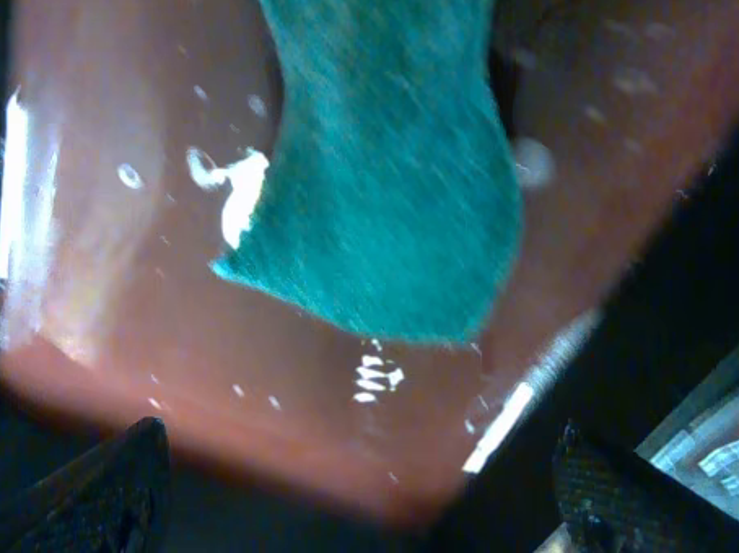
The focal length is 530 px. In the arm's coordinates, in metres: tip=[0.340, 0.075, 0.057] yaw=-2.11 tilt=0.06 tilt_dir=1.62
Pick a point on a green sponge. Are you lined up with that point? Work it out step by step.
Green sponge: pixel (384, 163)
Going straight down, the gripper lands at: (367, 334)
Gap right in the picture ~ 0.003 m
Gap up in the picture ~ 0.041 m
Picture right, in the arm's axes = (cos(yaw), sin(yaw)) = (cos(-2.11), sin(-2.11)) = (-0.513, -0.858)
Picture up, in the arm's axes = (-sin(yaw), cos(yaw)) = (0.858, -0.513)
Move = gap right * picture right + gap up * picture up = 0.003 * (-0.513, -0.858) + 0.041 * (0.858, -0.513) = (0.034, -0.024) m
Goal = tip + move = (0.340, 0.075) + (0.034, -0.024) = (0.374, 0.051) m
Distance to move = sqrt(0.034**2 + (-0.024)**2) = 0.042 m
Lined up (within 0.02 m)? 0.042 >= 0.02, so no
